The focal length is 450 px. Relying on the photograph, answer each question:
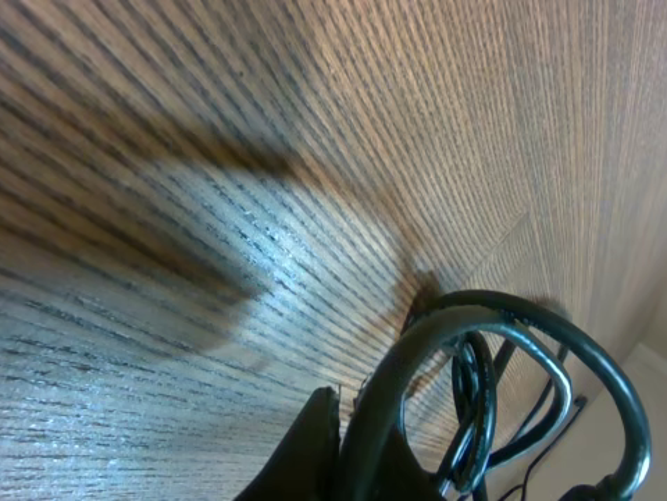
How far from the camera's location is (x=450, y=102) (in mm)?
104

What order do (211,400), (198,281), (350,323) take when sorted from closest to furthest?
(198,281) → (211,400) → (350,323)

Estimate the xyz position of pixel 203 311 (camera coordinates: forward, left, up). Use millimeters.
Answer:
(88, 25, -12)

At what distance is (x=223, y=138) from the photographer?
7.2cm

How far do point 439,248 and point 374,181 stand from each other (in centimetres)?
4.4

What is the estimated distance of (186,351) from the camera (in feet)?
0.30

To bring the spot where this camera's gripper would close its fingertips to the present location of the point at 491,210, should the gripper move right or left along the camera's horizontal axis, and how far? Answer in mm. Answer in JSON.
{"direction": "right", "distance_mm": 49}

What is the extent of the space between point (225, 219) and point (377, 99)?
0.04m

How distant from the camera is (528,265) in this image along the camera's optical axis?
19.8cm

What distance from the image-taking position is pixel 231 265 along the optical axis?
0.09 m

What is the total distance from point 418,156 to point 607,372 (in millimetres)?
85

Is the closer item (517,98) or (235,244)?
(235,244)

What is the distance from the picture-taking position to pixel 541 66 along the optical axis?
12.0 centimetres

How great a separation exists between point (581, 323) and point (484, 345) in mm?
241

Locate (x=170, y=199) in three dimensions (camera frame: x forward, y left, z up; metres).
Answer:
(0.072, 0.025, 0.008)

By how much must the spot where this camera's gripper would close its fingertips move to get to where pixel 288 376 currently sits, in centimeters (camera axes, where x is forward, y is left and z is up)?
(2.4, 1.5, 0.1)

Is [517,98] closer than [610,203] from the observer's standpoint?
Yes

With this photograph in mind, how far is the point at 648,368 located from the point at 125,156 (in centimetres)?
109.5

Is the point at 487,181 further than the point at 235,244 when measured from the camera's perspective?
Yes

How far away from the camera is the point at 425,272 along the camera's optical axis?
138mm

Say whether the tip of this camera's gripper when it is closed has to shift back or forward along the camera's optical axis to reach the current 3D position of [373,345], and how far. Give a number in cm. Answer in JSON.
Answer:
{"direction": "forward", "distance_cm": 4.6}

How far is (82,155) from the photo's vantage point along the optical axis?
6.0 cm

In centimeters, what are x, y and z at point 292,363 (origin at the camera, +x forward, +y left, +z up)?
(11.7, 1.0, -2.9)

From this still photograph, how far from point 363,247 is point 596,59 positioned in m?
0.10

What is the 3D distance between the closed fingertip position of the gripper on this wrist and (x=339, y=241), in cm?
3.7

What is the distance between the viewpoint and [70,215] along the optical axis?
6.3cm

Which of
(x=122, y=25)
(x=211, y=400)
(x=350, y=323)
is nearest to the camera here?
(x=122, y=25)
